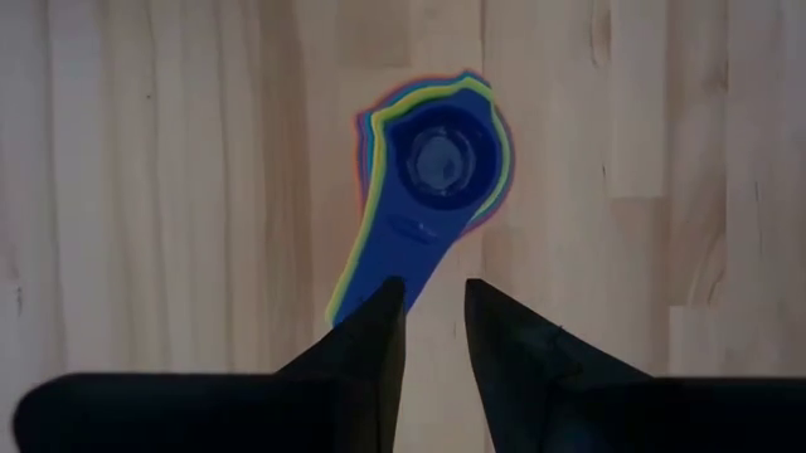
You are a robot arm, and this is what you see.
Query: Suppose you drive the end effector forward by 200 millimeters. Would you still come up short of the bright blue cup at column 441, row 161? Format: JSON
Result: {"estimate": false}
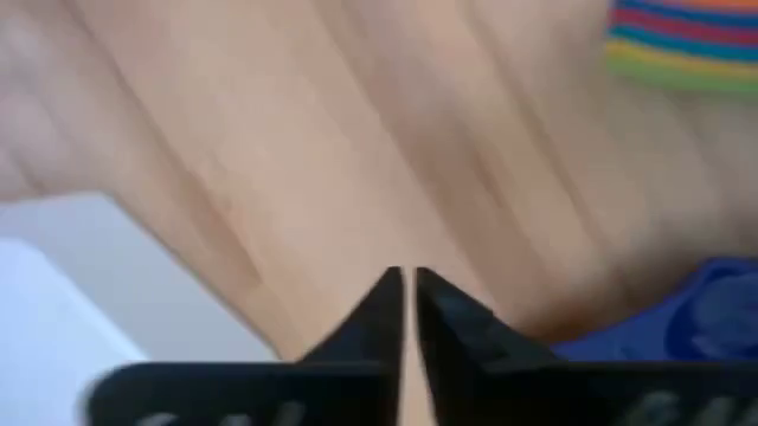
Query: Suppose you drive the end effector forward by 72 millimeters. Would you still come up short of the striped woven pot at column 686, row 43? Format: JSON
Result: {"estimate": false}
